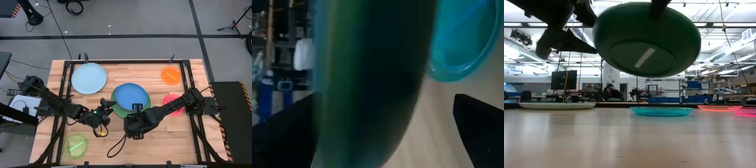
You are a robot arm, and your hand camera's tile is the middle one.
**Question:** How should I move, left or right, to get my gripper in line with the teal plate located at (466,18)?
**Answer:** right

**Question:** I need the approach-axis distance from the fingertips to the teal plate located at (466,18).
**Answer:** about 0.179 m

